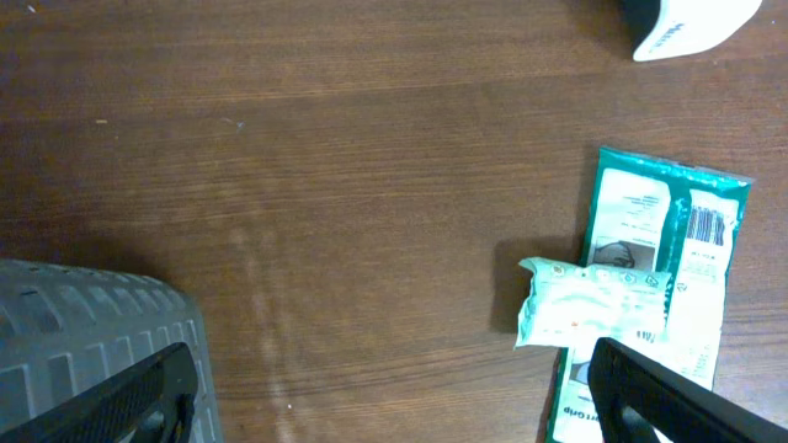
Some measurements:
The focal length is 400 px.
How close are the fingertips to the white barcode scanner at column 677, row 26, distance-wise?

~39.8 centimetres

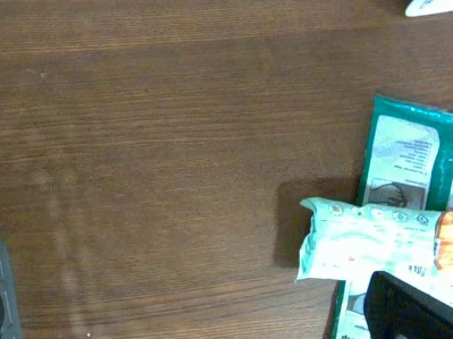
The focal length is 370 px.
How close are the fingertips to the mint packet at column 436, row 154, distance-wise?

~36.0 centimetres

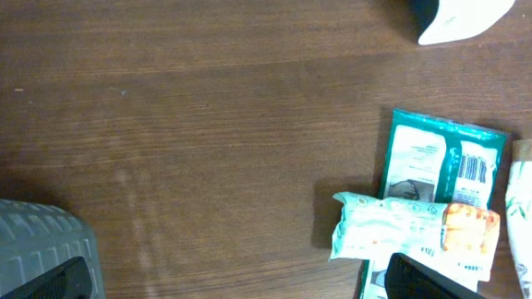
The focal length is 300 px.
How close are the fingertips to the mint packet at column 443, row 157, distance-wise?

~35.9 centimetres

